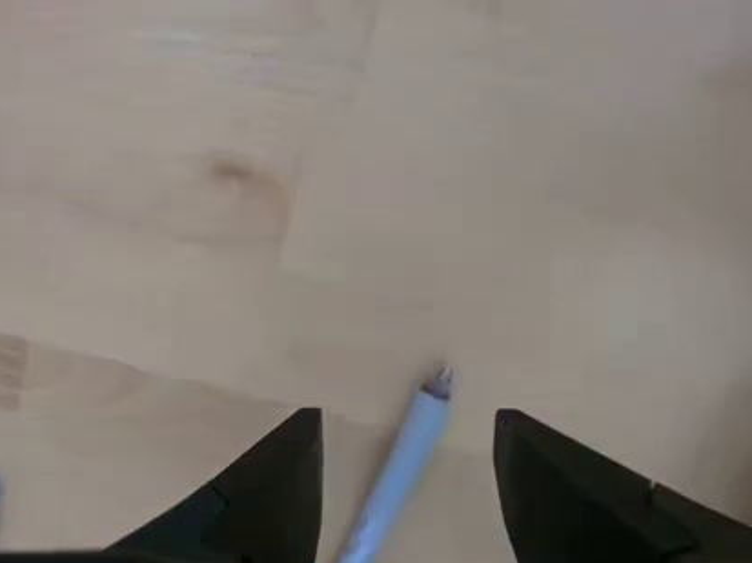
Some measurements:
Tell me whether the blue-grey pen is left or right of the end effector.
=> right
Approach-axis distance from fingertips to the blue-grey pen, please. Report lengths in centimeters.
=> 9.5 cm
